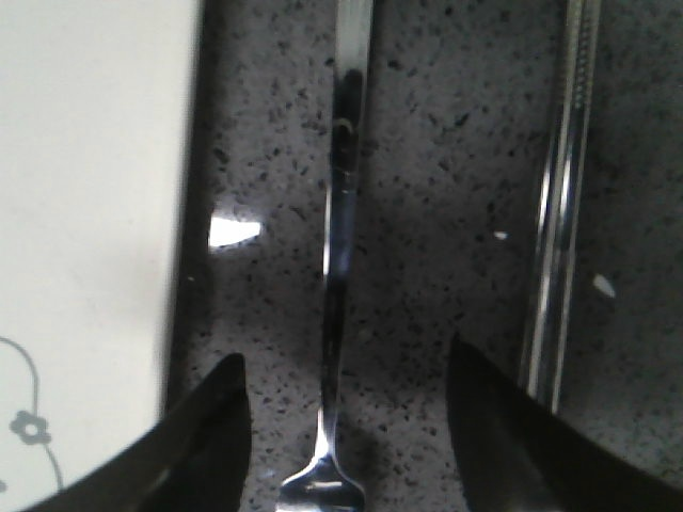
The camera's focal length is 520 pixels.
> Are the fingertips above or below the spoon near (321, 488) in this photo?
Above
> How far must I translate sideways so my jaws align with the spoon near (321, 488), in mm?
Left by 8 millimeters
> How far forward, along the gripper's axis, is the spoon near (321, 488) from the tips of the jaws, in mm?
17 millimeters
